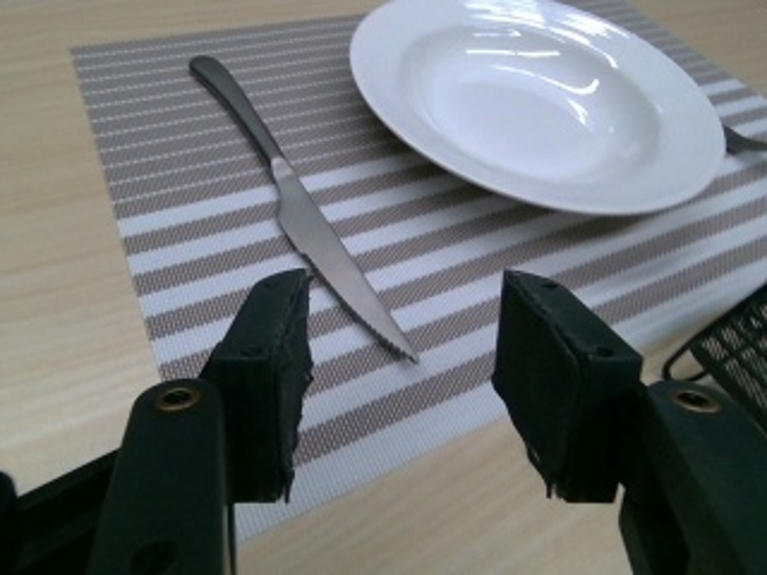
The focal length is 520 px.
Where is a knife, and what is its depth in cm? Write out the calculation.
Position in the image: (298, 209)
Edge pixels: (278, 227), (312, 204)
Size in pixels = √((312 - 278)² + (227 - 204)²) = 41 px
Physical size ≈ 2.1 cm
Depth = focal length · physical size / size in pixels = 520 · 2.1 / 41 = 26.6 cm
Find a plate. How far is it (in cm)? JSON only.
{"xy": [538, 101], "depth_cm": 32.9}
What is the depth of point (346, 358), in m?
0.210
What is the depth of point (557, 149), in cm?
30.2
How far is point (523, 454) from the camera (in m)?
0.195
